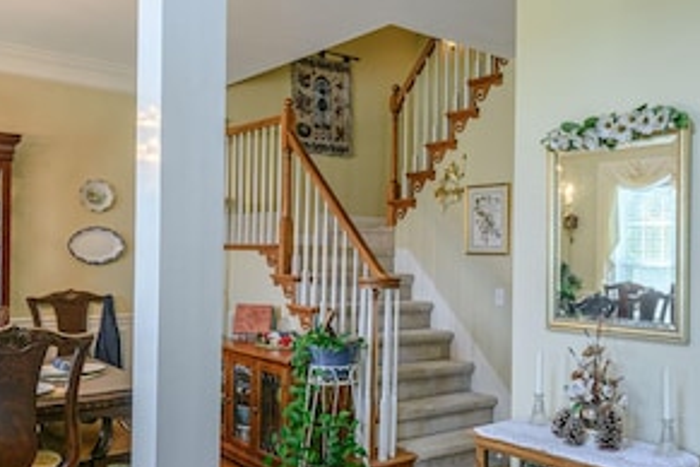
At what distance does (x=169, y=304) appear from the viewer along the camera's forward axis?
6.66 ft

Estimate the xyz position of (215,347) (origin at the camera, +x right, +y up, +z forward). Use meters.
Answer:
(-0.37, -0.33, 2.14)

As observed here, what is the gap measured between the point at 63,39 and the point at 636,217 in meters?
4.03

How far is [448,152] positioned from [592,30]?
2716mm

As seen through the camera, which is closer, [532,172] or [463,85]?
[532,172]

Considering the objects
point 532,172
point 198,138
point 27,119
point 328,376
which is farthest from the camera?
point 27,119

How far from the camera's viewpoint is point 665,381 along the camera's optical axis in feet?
8.17

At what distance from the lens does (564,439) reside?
2.64 meters

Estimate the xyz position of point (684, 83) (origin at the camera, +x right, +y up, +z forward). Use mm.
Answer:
(1230, 551, 2588)

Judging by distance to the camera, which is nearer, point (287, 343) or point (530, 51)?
point (530, 51)

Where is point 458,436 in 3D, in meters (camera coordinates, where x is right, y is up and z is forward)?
(0.70, -1.29, 4.56)

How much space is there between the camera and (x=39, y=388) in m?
3.25

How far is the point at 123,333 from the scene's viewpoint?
19.2 ft

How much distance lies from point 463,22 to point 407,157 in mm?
2136

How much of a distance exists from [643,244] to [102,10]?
339 cm

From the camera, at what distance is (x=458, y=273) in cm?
537

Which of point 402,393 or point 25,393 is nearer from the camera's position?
point 25,393

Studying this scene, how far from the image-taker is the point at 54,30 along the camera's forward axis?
16.2 feet

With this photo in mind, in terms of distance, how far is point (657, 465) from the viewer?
7.70 feet

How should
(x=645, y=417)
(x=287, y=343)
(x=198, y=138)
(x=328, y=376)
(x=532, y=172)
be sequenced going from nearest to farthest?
(x=198, y=138) < (x=645, y=417) < (x=532, y=172) < (x=328, y=376) < (x=287, y=343)

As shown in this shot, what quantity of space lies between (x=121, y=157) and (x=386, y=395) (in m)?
3.00

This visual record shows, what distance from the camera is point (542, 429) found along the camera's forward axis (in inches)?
110

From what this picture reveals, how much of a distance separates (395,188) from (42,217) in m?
2.66
